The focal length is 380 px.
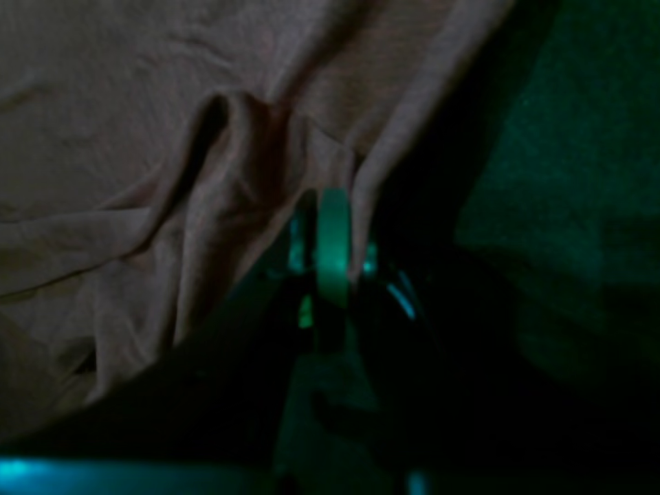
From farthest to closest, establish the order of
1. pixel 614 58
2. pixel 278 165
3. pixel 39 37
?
pixel 39 37 > pixel 278 165 > pixel 614 58

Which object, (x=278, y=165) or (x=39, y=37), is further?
(x=39, y=37)

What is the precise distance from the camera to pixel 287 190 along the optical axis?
132 mm

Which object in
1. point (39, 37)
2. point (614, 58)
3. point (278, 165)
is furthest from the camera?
point (39, 37)

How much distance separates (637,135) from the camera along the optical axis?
7.8cm

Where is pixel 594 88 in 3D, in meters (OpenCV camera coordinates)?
(0.058, -0.035, 0.080)

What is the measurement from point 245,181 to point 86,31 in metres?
0.125

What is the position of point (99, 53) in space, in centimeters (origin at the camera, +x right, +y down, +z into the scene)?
(-10.7, -9.0, 17.8)

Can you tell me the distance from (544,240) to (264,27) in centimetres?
11.1

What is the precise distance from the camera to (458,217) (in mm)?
98

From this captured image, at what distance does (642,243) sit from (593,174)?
0.019 metres

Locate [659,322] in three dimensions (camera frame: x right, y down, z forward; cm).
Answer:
(7.5, 1.7, 8.2)

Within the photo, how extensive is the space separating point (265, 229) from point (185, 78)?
7.2 centimetres

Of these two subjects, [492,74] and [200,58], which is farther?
[200,58]

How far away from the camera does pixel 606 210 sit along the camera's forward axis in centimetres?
8.3

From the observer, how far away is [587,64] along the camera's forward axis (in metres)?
0.080

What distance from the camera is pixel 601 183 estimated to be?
83mm

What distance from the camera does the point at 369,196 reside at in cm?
9.9

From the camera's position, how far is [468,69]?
9.0 centimetres

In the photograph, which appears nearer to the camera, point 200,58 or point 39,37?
point 200,58

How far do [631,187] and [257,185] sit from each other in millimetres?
105

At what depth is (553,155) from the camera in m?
0.087
